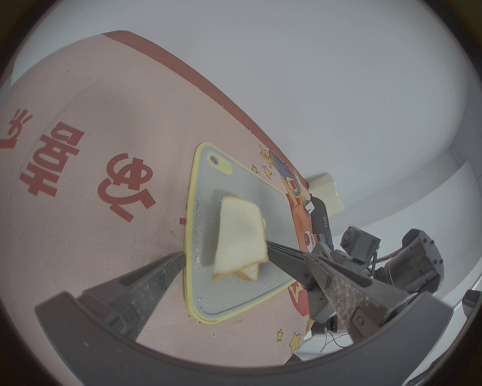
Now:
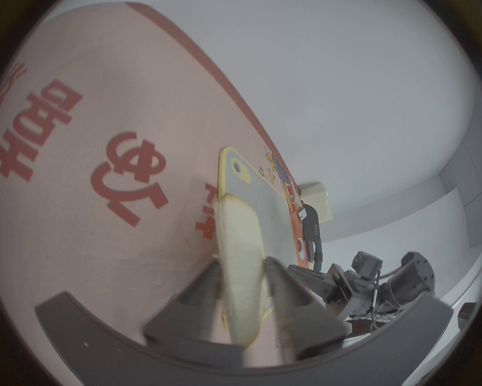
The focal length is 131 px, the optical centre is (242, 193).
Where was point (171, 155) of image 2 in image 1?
[157, 166]
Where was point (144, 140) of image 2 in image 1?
[134, 158]
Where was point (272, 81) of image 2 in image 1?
[258, 80]
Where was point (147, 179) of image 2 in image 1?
[138, 187]
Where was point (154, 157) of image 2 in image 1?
[142, 170]
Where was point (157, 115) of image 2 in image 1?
[144, 136]
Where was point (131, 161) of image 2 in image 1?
[125, 175]
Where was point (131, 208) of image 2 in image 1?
[127, 209]
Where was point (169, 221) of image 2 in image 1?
[156, 217]
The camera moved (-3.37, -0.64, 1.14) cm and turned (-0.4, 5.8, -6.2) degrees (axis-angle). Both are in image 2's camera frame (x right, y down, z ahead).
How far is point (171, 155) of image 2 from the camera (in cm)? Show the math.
Match in image 1: (157, 166)
Lens distortion: too large to triangulate
Estimated depth ≈ 8.7 cm
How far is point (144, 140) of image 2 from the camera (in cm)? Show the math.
Match in image 1: (134, 158)
Lens distortion: too large to triangulate
Estimated depth ≈ 7.0 cm
